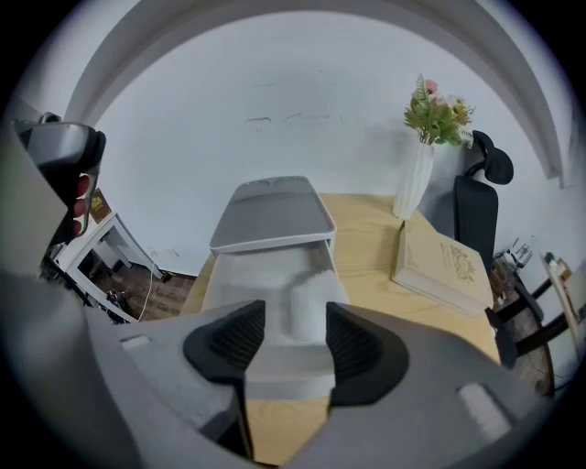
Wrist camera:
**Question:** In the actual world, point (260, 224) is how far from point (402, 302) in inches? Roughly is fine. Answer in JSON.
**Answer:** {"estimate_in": 11}

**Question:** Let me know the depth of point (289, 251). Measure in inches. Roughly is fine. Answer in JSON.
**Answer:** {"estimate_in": 11}

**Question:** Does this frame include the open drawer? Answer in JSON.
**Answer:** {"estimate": true}

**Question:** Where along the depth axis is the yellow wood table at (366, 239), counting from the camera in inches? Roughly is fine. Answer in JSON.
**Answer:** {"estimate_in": 12}

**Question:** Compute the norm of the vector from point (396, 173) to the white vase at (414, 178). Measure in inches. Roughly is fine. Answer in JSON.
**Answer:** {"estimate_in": 7}

